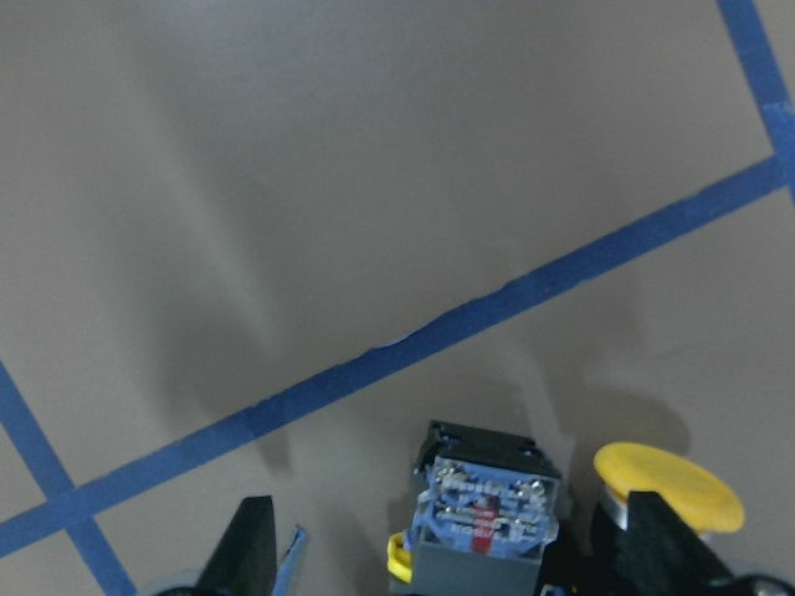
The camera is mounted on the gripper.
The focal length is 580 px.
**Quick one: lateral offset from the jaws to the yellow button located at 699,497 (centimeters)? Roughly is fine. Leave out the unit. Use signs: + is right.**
+6

